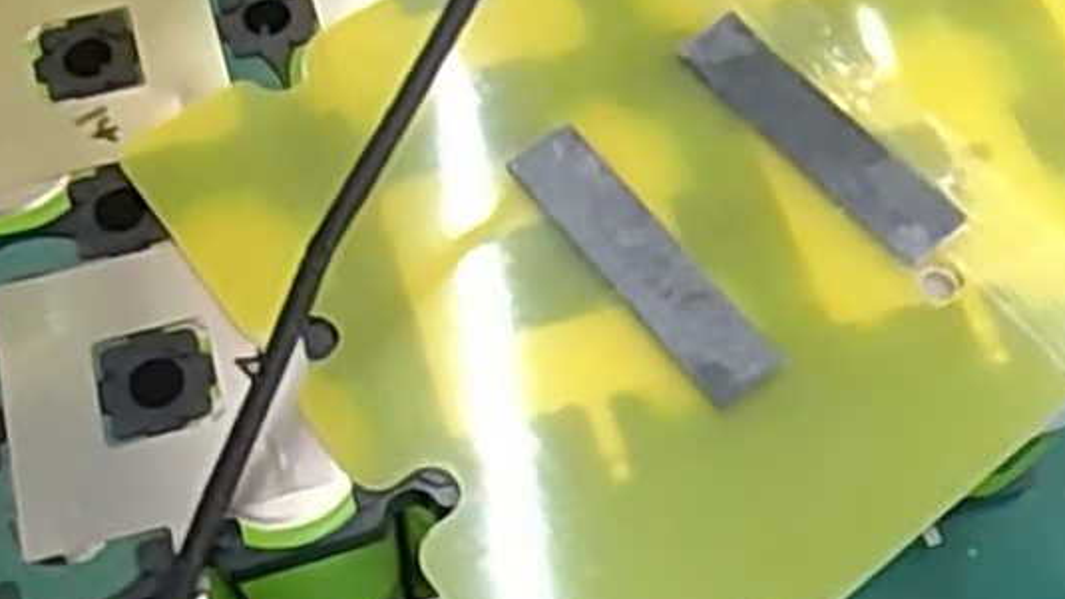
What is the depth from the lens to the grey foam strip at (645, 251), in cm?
23.8
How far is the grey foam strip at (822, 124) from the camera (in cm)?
25.1
